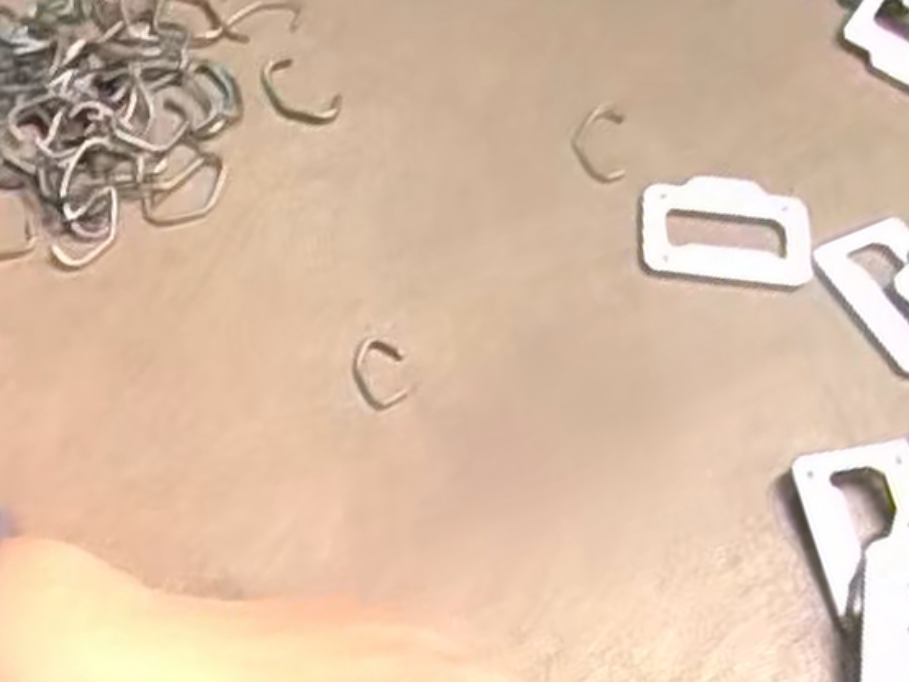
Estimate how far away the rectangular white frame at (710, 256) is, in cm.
41.1
